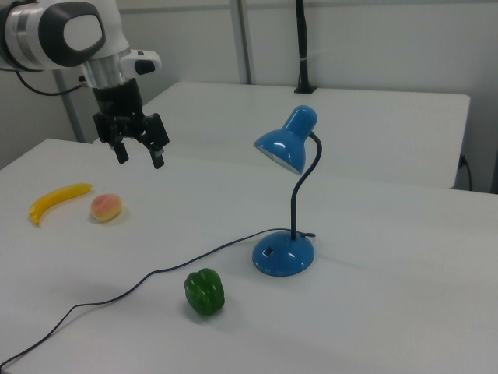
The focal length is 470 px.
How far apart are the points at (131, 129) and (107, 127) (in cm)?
8.6
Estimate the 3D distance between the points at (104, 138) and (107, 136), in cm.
1.0
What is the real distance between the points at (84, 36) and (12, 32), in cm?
9.8
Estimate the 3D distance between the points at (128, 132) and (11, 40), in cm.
23.7
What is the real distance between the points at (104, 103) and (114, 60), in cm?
8.0
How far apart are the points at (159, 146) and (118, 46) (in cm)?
17.8
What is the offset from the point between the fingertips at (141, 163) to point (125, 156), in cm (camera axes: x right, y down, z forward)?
-3.5, -1.5, 2.1
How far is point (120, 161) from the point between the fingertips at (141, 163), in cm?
4.4
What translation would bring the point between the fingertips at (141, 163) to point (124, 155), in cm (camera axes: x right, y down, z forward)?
-3.6, -1.6, 1.9
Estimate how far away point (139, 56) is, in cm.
78.7
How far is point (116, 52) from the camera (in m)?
0.772
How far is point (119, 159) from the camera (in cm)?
91.6
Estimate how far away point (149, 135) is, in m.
0.854
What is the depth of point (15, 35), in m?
0.672
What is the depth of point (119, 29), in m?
0.771
